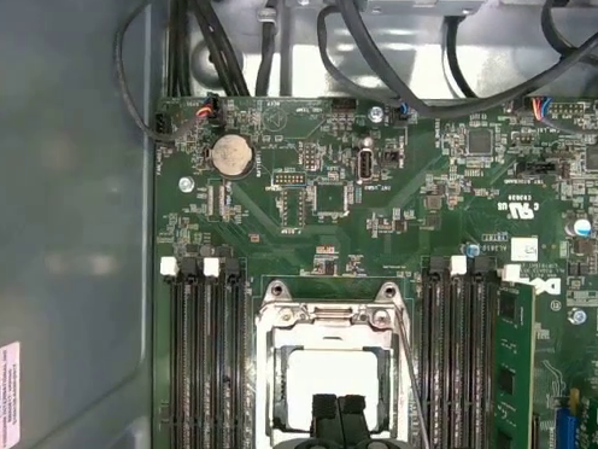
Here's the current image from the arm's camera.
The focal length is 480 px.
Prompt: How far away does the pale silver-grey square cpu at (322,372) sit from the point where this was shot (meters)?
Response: I'd say 0.229 meters.

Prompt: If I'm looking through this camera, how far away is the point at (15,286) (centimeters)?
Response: Looks like 13.8 centimeters.

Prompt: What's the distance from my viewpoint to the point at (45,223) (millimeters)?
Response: 152 millimeters, roughly.

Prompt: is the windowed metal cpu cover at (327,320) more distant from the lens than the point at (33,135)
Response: Yes.

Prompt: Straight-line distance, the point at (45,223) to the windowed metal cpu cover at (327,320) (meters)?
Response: I get 0.132 meters.

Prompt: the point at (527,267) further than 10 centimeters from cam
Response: Yes.

